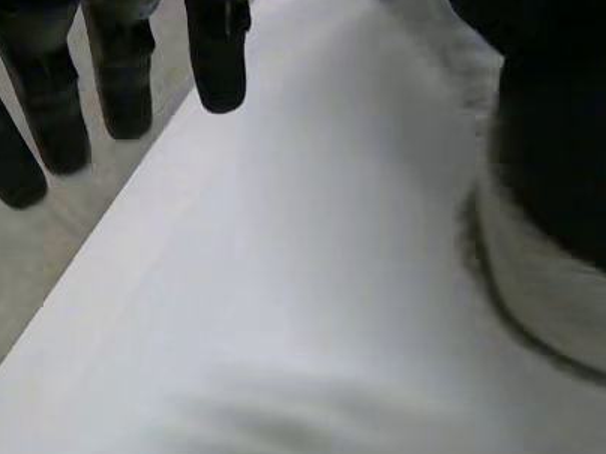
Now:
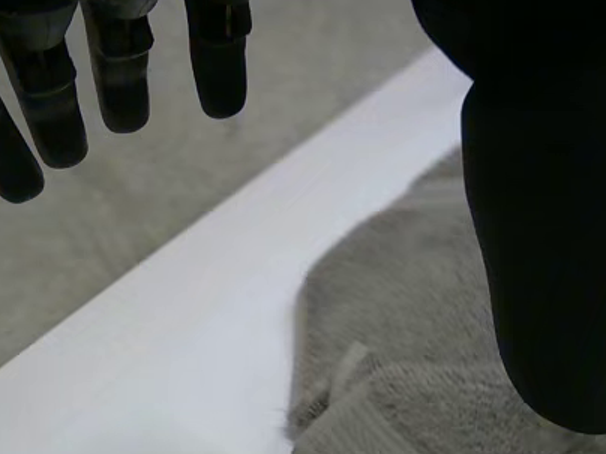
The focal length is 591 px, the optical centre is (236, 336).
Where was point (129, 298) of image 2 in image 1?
[103, 254]
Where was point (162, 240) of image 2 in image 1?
[116, 189]
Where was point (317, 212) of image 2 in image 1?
[255, 111]
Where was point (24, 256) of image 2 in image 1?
out of view
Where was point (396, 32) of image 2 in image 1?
out of view
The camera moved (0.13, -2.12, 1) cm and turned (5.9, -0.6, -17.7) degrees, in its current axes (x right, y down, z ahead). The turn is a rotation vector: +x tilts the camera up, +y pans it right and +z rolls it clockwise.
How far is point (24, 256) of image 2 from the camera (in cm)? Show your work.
In image 1: out of view, so can't triangulate
Depth ≈ 57.4 cm
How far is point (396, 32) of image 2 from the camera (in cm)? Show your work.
In image 1: out of view, so can't triangulate
Depth ≈ 84.0 cm
